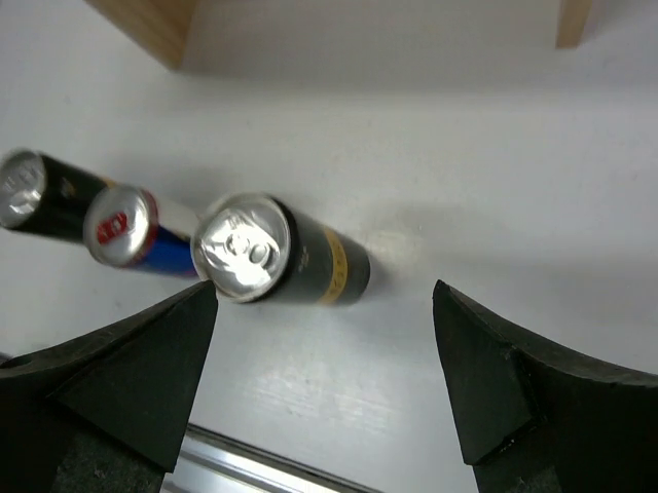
[INFO] fingertip-to-black can at pixel (46, 194) distance (m): 0.219
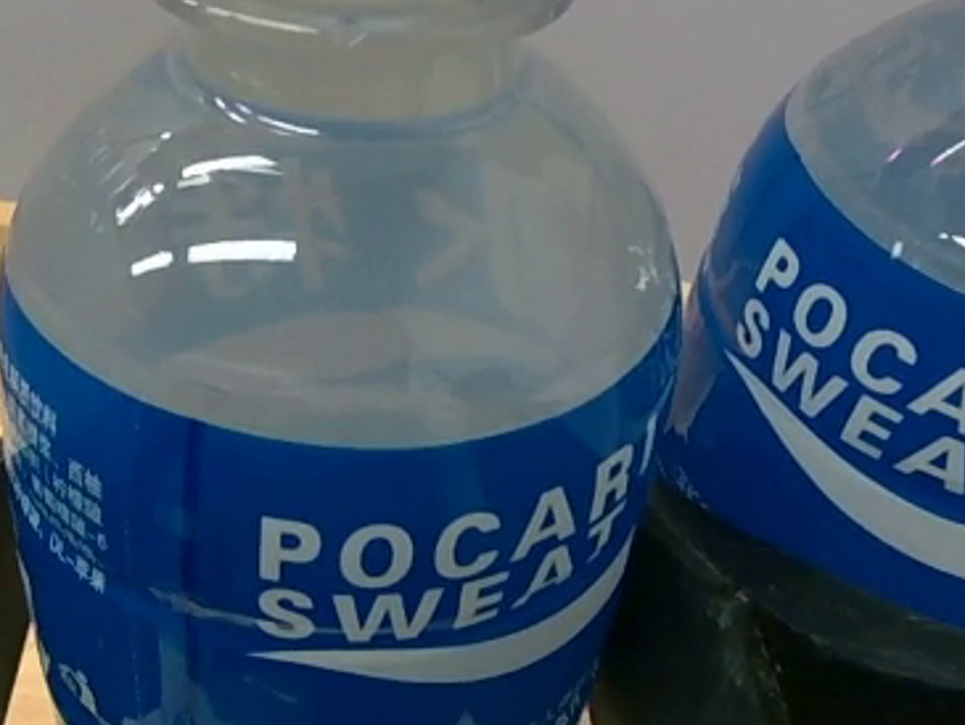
[INFO] fingertip-to-bottle at pixel (342, 292) distance (m): 0.076
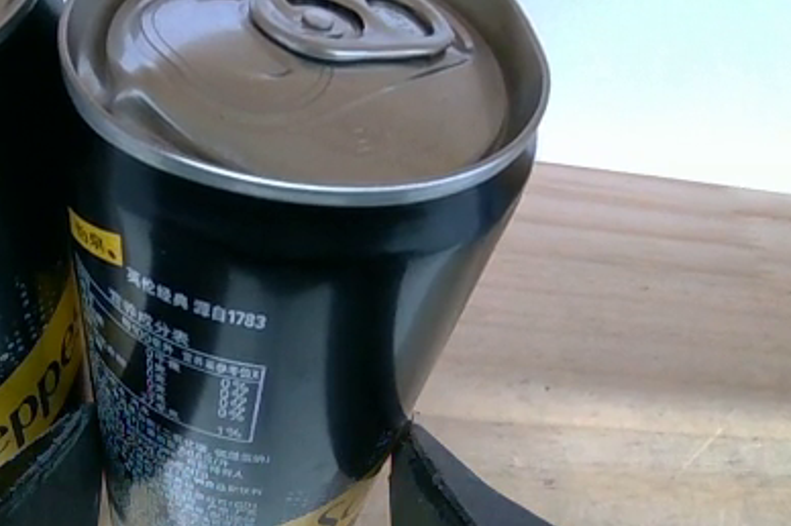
[INFO] fingertip-to-silver lid at pixel (278, 51) distance (m): 0.079
